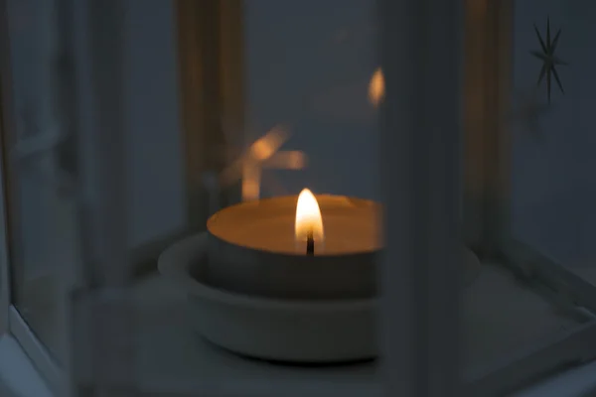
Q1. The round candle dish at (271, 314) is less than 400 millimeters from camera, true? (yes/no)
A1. Yes.

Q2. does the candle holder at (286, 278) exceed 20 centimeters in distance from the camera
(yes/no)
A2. Yes.

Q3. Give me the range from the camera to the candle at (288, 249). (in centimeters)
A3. 35.7 centimeters.

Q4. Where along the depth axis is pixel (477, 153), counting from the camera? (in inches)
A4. 13.0 inches.

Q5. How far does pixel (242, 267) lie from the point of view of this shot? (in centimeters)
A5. 31.7 centimeters.

